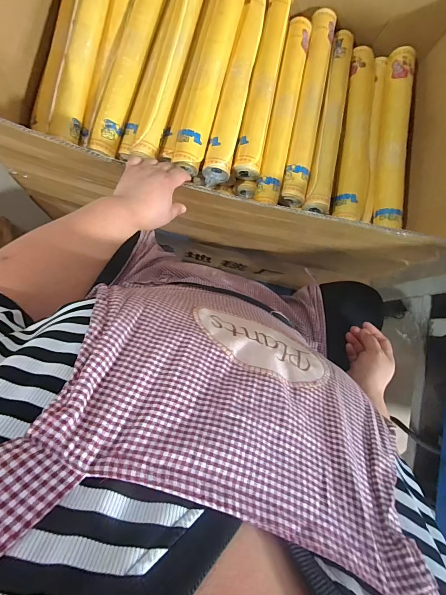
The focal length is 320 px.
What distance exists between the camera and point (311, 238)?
664mm

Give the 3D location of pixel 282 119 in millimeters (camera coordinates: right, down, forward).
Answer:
(146, -437, 781)

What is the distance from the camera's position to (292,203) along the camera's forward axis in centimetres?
79.7

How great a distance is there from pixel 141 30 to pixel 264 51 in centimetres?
29.4

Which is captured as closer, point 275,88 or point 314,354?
point 314,354

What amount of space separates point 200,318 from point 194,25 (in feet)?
2.576

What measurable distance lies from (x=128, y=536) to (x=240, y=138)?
766mm

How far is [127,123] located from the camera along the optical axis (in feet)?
2.403

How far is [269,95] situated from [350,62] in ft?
1.012

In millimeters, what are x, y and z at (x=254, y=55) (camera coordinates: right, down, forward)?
(77, -586, 770)

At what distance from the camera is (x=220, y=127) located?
0.719 meters

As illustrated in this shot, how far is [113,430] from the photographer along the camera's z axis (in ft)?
0.557

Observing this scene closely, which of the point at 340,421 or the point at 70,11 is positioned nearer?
the point at 340,421

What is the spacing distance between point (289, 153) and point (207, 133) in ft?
0.706

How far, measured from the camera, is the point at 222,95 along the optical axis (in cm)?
73.0

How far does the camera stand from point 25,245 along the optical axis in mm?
339

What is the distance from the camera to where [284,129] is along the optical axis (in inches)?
30.79

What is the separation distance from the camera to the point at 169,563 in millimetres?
138

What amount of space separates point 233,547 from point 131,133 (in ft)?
2.583

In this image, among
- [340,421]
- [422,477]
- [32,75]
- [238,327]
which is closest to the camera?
[340,421]

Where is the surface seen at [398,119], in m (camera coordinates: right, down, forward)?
(0.475, -0.482, 0.859)

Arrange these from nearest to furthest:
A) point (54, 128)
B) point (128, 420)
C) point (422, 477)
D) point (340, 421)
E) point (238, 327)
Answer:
point (128, 420), point (340, 421), point (238, 327), point (54, 128), point (422, 477)

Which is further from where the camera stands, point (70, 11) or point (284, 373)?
point (70, 11)
